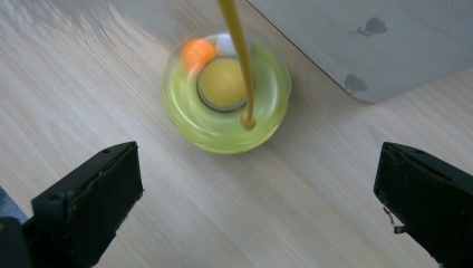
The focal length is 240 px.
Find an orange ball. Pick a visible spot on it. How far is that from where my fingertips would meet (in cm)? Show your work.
Where the fingertips would meet: pixel (255, 148), depth: about 11.2 cm
Orange ball: pixel (199, 51), depth: about 15.8 cm
Ahead = object depth - fingertip depth = 15.8 - 11.2 = 4.6 cm
Right of the fingertips: about -3.3 cm
Down from the fingertips: about -6.0 cm
Total distance = sqrt(ahead^2 + right^2 + down^2) = sqrt(4.6^2 + (-3.3)^2 + (-6.0)^2) = 8.2 cm
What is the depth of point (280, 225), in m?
0.198
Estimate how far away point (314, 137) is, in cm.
20.6
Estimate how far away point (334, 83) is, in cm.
21.1
